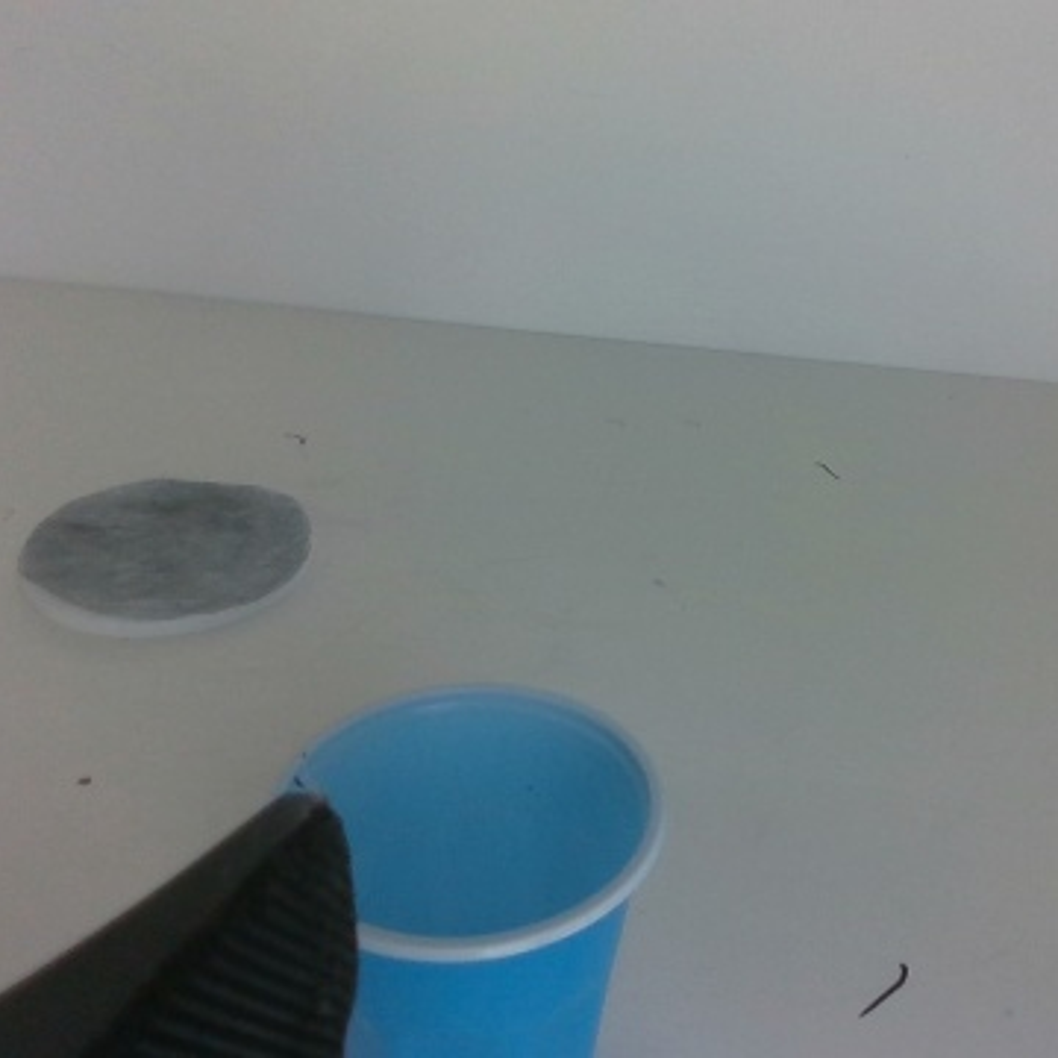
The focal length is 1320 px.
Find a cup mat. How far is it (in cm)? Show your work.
Pixel: (166, 553)
Edges: (19, 556), (307, 556)
Apparent size = 307 - 19 = 288 px
Physical size: about 9.0 cm
Depth = focal length * physical size / apparent size = 1320 * 9.0 / 288 = 41.2 cm
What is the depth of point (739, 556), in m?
0.471
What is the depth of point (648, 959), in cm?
30.9
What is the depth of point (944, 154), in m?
0.591
